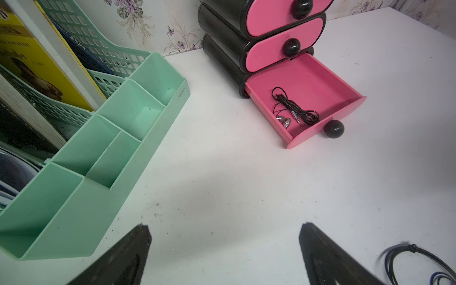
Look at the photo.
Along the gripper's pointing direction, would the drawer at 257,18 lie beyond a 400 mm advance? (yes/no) No.
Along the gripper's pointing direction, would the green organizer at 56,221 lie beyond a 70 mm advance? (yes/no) No.
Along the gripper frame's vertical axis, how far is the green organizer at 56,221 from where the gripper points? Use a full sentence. In the gripper's own frame, the vertical correction needed to align with the green organizer at 56,221 is 59 mm down.
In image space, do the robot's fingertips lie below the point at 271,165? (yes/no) Yes.
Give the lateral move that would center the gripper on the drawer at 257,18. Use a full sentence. I need to move sideways to line up with the drawer at 257,18, and the move is 46 mm to the right.
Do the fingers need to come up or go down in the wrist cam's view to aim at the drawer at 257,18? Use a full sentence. Going by the hand-eye camera, the hand must shift toward the drawer at 257,18 up.
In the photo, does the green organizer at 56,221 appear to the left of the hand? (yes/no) Yes.
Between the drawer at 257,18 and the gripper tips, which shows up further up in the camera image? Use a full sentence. The drawer at 257,18 is further up in the camera image.
